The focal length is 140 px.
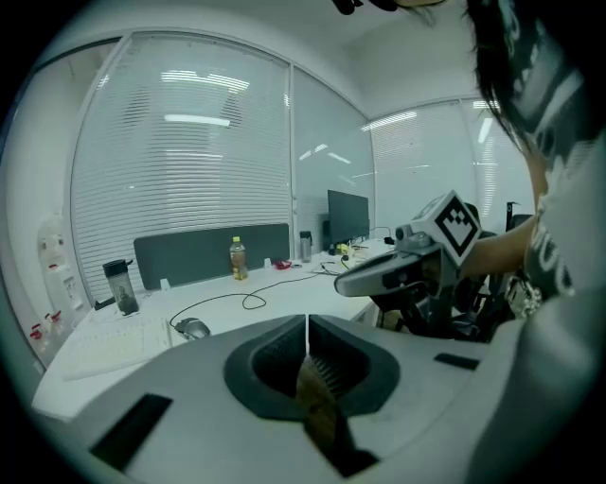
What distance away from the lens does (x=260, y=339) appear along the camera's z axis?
65mm

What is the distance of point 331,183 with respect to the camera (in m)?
1.15

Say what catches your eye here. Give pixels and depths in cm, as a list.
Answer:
- mouse (192,327): 27.3 cm

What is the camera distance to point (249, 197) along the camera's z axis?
0.74 meters

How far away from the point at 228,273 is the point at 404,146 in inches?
83.77

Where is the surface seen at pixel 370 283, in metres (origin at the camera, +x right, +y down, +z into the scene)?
(0.076, 0.047, 0.152)

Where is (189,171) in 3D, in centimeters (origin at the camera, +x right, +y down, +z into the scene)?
(-55.1, -34.1, 53.1)

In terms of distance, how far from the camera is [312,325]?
97mm

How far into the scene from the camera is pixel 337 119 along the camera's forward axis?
44.41 inches

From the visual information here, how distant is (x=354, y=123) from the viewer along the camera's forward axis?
4.306ft

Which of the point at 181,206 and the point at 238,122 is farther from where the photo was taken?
the point at 238,122

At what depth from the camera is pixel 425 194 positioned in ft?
4.08

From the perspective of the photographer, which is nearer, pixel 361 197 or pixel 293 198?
pixel 293 198

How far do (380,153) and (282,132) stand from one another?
1.39m

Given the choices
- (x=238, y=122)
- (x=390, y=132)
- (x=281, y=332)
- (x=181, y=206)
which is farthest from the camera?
(x=390, y=132)

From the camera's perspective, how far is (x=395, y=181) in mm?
1474

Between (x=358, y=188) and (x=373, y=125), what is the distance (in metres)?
1.06

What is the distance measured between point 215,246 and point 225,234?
76 millimetres
